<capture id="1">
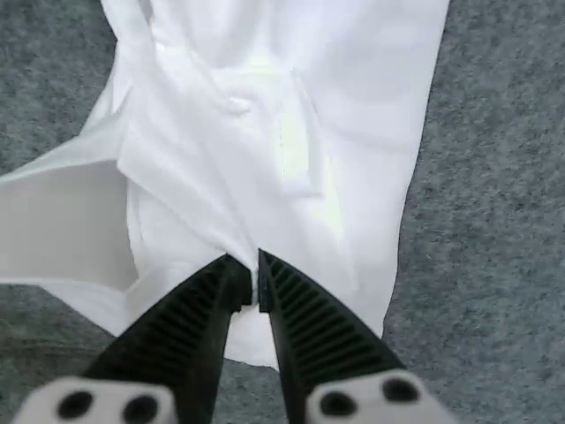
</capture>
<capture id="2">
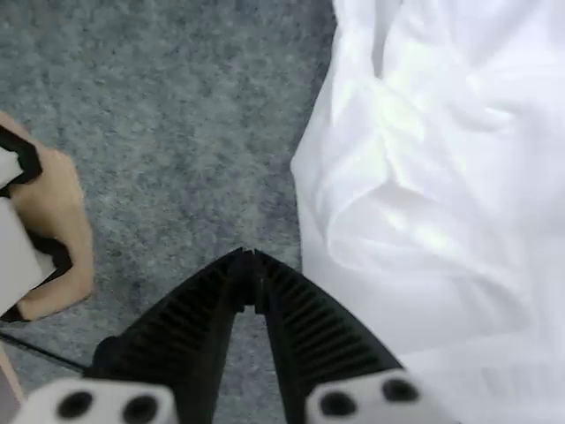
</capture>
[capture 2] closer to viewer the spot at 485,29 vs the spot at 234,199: the spot at 485,29
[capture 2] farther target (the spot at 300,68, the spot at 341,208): the spot at 341,208
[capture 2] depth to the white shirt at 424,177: 0.145 m
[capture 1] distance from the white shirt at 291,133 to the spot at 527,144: 0.102 m
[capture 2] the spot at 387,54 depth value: 0.128 m
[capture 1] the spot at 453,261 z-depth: 0.199 m
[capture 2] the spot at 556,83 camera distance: 0.122 m
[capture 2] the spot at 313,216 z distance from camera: 0.163 m
